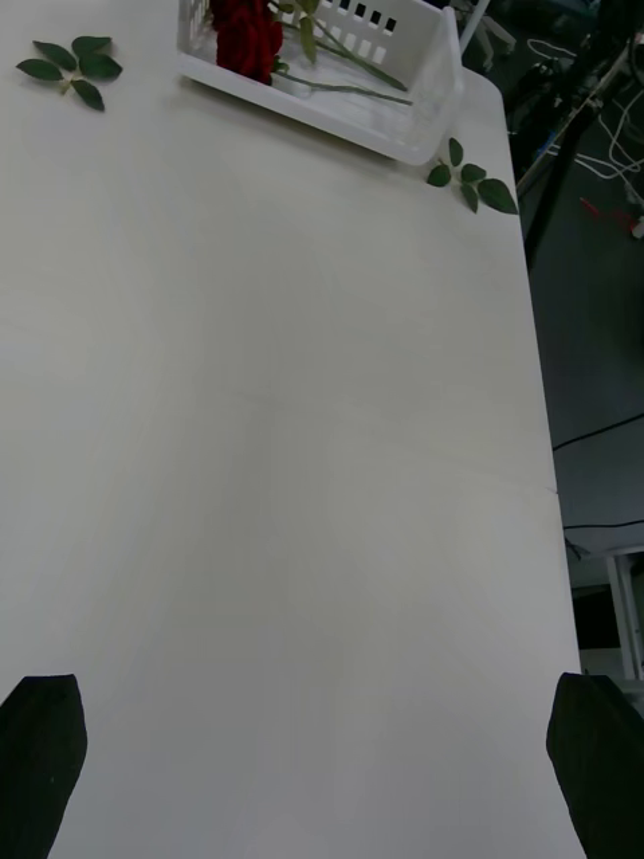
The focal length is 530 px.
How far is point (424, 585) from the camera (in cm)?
42.2
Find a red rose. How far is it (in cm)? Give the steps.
Location: (248, 43)
Opposite edges: (219, 27), (279, 47)
Size in pixels = sqrt((279 - 219)^2 + (47 - 27)^2) = 63 px
Physical size: about 7.6 cm
Distance from the camera = focal length * physical size / size in pixels = 530 * 7.6 / 63 = 63.9 cm
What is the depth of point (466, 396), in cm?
54.4
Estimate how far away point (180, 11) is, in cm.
59.7
